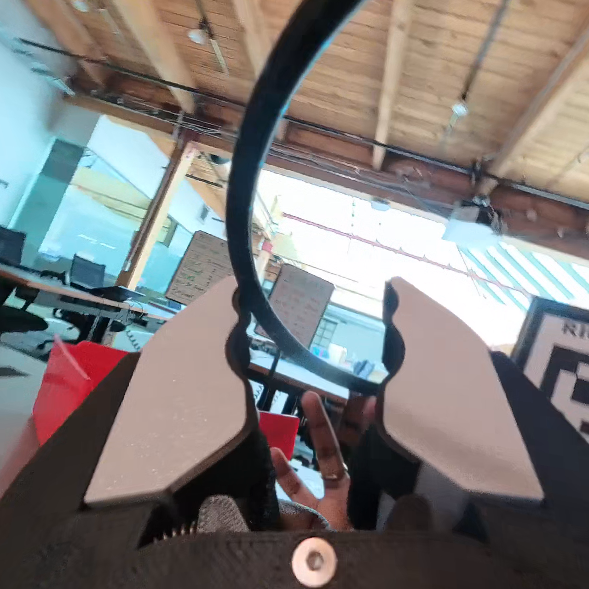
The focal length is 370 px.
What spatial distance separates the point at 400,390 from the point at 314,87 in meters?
4.426

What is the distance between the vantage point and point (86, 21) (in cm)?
446.2

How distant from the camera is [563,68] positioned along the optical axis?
2562 millimetres

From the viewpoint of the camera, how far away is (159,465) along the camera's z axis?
0.066 m

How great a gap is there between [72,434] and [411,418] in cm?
6.6

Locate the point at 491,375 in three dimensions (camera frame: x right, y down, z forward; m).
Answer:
(0.045, 0.019, 0.080)

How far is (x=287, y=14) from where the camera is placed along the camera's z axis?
322.3cm

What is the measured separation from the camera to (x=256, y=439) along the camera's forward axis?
7.4 cm

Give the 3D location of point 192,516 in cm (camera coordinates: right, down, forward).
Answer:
(-1.7, 3.9, 6.5)

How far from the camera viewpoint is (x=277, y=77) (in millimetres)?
67

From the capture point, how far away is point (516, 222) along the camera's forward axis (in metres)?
4.095

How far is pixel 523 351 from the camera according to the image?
52.6 cm

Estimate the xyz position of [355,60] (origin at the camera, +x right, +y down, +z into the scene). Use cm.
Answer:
(57.0, -207.9, 337.6)

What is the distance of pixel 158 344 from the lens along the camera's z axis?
96 millimetres
